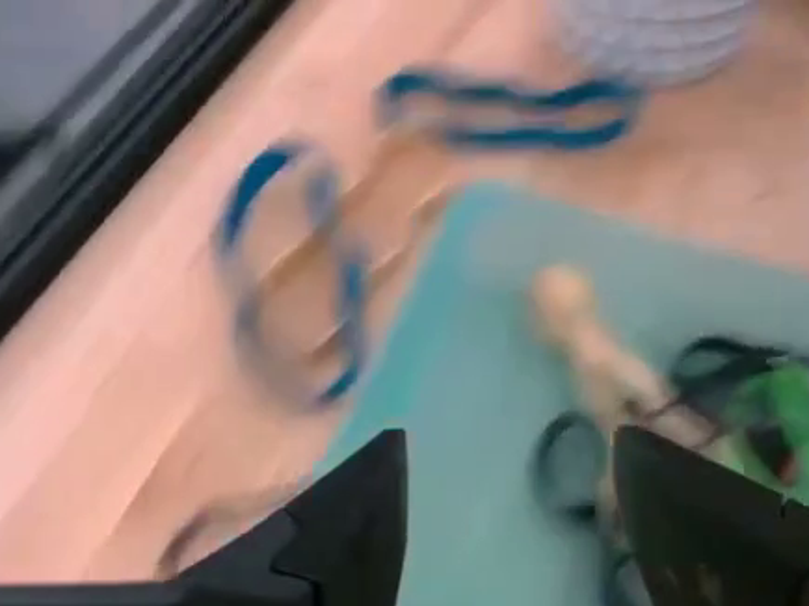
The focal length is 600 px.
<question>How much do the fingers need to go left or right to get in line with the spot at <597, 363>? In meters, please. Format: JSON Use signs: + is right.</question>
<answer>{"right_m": 0.052}</answer>
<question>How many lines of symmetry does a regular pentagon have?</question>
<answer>A regular pentagon has five lines of symmetry.</answer>
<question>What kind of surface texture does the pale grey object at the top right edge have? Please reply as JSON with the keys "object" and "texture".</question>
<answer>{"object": "pale grey object at the top right edge", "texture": "ridged"}</answer>
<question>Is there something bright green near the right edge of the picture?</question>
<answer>Yes, there is a bright green item near the right edge.</answer>
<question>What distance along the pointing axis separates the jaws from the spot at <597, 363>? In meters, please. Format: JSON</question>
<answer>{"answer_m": 0.142}</answer>
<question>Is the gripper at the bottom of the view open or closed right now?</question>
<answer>The gripper is open, with a clear gap between its two dark jaws.</answer>
